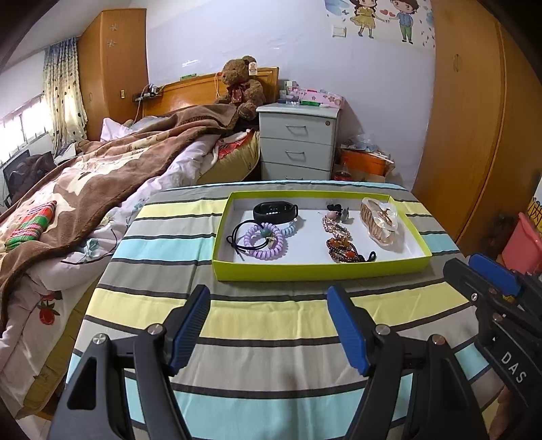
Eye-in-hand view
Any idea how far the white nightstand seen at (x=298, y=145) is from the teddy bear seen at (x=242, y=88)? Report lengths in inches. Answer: 19.7
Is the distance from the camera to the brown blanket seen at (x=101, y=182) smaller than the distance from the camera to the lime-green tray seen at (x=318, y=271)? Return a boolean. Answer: False
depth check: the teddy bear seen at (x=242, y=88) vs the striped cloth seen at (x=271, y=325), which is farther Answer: teddy bear
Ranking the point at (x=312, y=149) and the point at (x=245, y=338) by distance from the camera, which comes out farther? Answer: point at (x=312, y=149)
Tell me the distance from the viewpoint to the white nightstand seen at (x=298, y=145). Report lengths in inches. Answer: 38.3
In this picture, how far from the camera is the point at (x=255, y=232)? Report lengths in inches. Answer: 11.5
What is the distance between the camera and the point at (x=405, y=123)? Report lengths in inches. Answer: 39.9
